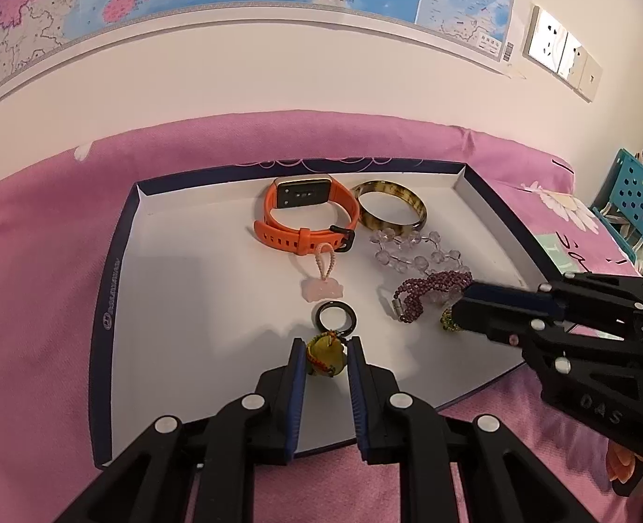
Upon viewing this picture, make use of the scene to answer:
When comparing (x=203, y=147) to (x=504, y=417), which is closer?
(x=504, y=417)

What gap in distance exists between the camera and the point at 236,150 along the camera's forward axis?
0.810ft

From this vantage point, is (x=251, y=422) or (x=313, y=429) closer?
(x=251, y=422)

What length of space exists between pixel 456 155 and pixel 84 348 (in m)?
0.409

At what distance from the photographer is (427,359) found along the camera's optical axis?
0.146m

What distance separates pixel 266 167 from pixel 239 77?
10.8 cm

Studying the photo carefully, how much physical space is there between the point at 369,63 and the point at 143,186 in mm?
237

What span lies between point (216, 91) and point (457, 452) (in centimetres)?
29.9

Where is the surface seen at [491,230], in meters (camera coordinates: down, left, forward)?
(-0.030, -0.157, 0.232)

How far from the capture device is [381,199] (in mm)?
235

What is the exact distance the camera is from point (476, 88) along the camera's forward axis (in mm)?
276

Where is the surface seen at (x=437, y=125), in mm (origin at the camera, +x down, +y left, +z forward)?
(-164, -138, 299)

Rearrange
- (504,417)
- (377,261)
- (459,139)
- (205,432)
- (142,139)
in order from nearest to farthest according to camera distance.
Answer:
(205,432) < (504,417) < (377,261) < (142,139) < (459,139)

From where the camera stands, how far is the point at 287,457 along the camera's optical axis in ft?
0.213

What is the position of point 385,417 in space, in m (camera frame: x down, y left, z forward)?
(0.045, -0.019, 0.073)

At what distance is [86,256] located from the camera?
6.59 inches

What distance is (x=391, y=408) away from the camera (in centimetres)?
7.4

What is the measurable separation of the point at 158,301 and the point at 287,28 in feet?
0.803

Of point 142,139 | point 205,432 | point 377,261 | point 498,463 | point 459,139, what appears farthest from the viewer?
point 459,139

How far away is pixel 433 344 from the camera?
0.499 ft

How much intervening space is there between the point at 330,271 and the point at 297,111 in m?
0.175

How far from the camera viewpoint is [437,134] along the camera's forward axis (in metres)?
0.297

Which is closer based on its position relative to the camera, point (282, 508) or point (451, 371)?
point (282, 508)
